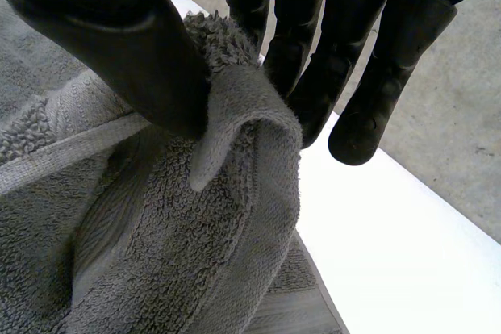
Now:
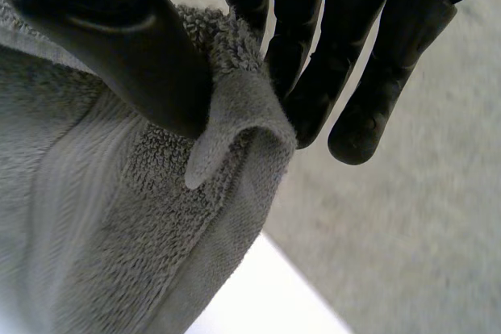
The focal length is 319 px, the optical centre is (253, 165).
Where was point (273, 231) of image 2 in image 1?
[416, 165]
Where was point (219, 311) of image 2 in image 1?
[386, 253]
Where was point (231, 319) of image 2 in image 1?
[401, 261]
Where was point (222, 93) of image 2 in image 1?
on the gripper
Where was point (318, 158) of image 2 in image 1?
[474, 68]
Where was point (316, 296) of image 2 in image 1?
[482, 233]
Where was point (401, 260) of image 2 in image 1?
out of view
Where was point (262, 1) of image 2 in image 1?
on the gripper
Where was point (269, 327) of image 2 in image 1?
[442, 267]
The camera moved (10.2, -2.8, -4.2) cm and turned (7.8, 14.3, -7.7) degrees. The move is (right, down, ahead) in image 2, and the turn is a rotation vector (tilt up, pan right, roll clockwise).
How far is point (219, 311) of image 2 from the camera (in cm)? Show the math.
Same point in image 1: (386, 253)
Lens distortion: small
Corrected for the turn = (386, 253) rotated by (-7.8, -14.3, 7.7) degrees = (289, 306)
Parallax in x = 289 - 219 = 70 px
Pixels from centre = 289 - 253 = 36 px
Depth = (focal length * move right - pixels from centre * move ahead) / parallax = (319 * 10.2 - 36 * (-4.2)) / 70 = (3253.8 - (-151.2)) / 70 = 3405 / 70 = 48.6 cm
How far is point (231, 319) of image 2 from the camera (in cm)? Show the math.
Same point in image 1: (401, 261)
Lens distortion: small
Corrected for the turn = (401, 261) rotated by (-7.8, -14.3, 7.7) degrees = (302, 315)
Parallax in x = 302 - 231 = 71 px
Pixels from centre = 302 - 253 = 49 px
Depth = (focal length * move right - pixels from centre * move ahead) / parallax = (319 * 10.2 - 49 * (-4.2)) / 71 = (3253.8 - (-205.8)) / 71 = 3459.6 / 71 = 48.7 cm
